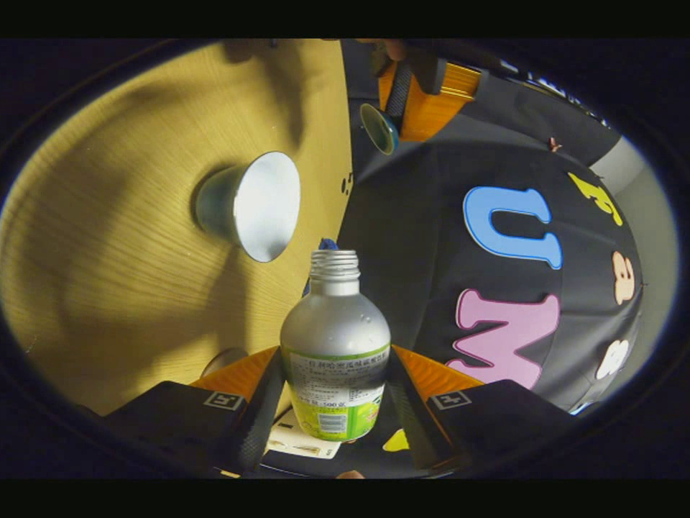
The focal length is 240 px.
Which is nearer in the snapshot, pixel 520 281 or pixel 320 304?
pixel 320 304

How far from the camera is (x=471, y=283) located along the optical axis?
445 mm

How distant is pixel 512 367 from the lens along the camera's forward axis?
0.34 m

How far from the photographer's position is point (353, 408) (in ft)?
0.33

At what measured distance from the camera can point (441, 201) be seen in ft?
1.77

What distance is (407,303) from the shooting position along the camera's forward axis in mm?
466

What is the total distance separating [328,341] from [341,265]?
43 millimetres

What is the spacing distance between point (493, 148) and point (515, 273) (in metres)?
0.37

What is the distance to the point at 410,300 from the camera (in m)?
0.47

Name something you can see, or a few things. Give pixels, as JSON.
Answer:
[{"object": "teacup", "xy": [250, 205]}, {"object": "water bottle", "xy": [335, 352]}, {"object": "dark teal lid", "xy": [379, 128]}, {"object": "wooden table", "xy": [112, 288]}]

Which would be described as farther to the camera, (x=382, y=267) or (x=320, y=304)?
(x=382, y=267)

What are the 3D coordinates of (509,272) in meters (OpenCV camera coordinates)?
(0.381, 0.031, 0.428)

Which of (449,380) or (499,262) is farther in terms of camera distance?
(499,262)

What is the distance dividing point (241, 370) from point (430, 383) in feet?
0.31

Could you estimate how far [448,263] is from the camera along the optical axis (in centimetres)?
47.7

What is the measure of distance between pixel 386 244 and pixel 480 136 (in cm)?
43.3

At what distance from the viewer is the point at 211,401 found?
6.2cm

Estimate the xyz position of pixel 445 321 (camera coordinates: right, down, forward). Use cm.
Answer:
(21.0, 14.5, 42.8)
